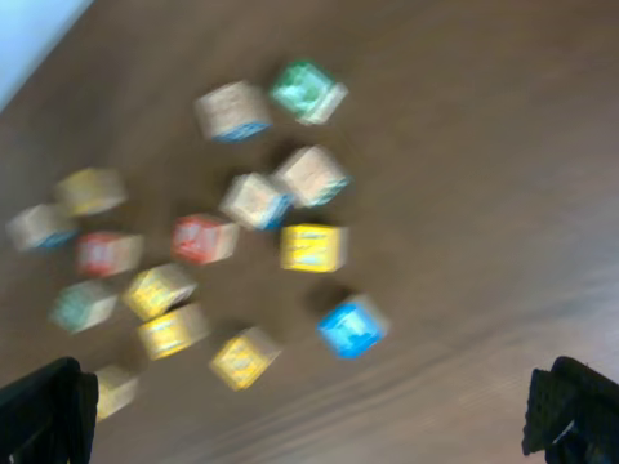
Input: What depth would a depth sensor at the camera report for the spot at pixel x=596, y=197?
Output: 10.6 inches
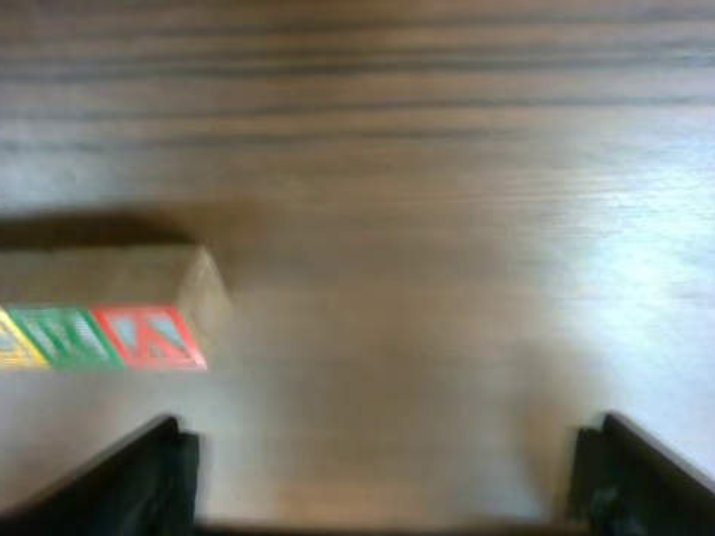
Input: What depth would a depth sensor at the camera report for the spot at pixel x=119, y=364?
Output: 6.7 inches
